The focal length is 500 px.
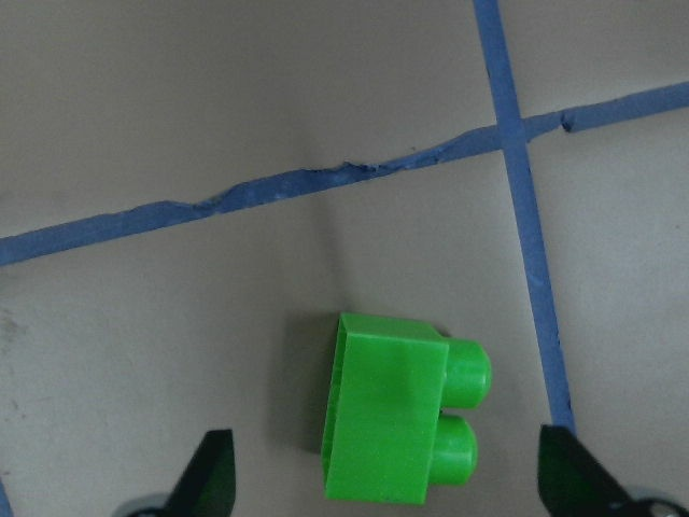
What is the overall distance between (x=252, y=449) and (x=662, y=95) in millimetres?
226

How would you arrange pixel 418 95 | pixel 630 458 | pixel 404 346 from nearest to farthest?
pixel 404 346 → pixel 418 95 → pixel 630 458

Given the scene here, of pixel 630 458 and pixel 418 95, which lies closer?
pixel 418 95

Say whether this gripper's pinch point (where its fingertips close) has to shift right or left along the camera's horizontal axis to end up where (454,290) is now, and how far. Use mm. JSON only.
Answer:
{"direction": "right", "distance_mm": 33}

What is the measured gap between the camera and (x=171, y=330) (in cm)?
20.1

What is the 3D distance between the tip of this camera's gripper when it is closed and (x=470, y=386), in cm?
4.6

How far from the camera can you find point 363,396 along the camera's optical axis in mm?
178

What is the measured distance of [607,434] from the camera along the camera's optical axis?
8.84 inches

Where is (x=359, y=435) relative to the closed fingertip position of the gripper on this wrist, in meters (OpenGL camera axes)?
(-0.007, -0.006, -0.019)

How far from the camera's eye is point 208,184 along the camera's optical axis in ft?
0.64

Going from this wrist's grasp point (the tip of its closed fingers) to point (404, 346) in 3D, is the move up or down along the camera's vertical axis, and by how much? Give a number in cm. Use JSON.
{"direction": "up", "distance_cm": 2.6}

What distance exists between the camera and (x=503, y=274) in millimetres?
211

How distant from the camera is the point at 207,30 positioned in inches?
7.41

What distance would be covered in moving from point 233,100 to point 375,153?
0.192 feet

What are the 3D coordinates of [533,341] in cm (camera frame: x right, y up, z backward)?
(8.0, -3.6, -21.6)

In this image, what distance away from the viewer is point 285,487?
21.4cm

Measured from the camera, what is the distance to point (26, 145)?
18.8 cm

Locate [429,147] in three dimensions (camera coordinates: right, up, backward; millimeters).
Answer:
(33, 45, -201)

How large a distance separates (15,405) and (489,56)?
23.5 centimetres

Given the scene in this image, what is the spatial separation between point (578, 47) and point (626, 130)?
0.04m

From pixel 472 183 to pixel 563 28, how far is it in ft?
0.23

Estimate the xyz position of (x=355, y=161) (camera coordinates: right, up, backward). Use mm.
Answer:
(4, 39, -199)

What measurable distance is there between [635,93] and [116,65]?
206 mm

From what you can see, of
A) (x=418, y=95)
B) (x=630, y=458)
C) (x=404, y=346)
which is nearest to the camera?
(x=404, y=346)

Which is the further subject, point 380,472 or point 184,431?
point 184,431

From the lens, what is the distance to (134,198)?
0.19 m

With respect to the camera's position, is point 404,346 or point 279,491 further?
point 279,491
